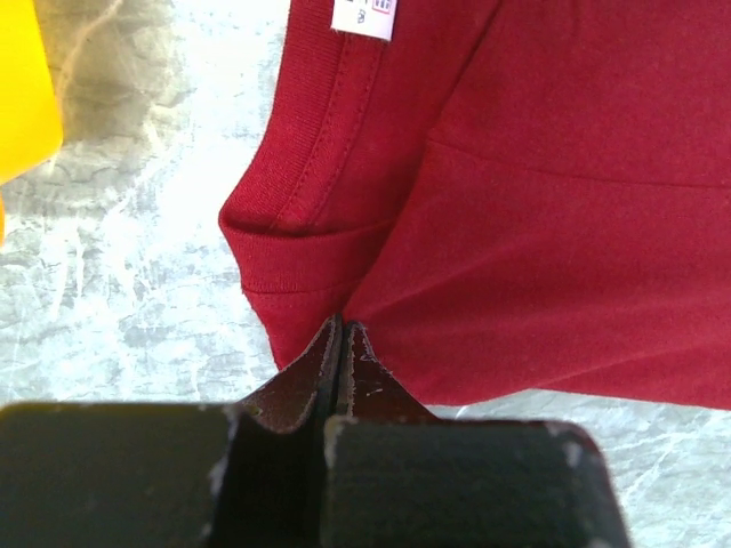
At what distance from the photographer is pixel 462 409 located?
7.30 inches

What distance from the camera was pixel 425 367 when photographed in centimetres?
16.4

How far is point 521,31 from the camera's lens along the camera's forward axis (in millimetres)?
117

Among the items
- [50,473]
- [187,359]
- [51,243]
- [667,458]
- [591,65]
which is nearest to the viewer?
[50,473]

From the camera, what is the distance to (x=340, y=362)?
0.105 meters

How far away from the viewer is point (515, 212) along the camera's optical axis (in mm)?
139

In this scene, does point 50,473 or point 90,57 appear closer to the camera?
point 50,473

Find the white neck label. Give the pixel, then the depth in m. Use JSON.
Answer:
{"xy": [363, 16], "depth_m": 0.114}

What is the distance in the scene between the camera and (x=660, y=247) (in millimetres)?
145

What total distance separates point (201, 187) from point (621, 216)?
5.22 inches

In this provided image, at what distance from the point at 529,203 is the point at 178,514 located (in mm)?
131

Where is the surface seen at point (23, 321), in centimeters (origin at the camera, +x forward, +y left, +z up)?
(16.1, 12.4, -1.6)

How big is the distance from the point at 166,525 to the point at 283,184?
0.378ft

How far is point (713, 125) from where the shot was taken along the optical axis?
128 mm

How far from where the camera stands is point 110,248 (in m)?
0.148

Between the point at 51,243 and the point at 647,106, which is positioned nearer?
the point at 647,106

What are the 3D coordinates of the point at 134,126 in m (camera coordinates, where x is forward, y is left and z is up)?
(0.130, 0.067, 0.044)

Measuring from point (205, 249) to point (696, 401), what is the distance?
0.657ft
